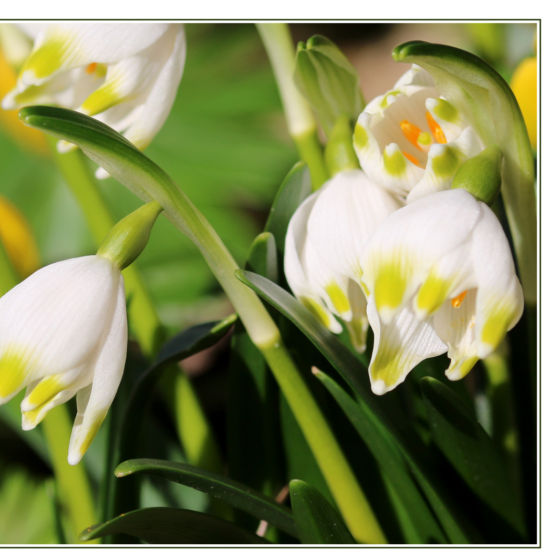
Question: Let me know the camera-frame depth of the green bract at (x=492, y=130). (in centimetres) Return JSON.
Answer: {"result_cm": 8.3}

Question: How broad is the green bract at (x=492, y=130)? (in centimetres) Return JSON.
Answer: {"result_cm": 0.5}

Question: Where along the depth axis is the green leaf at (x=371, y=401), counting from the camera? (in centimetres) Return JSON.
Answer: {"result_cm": 8.7}

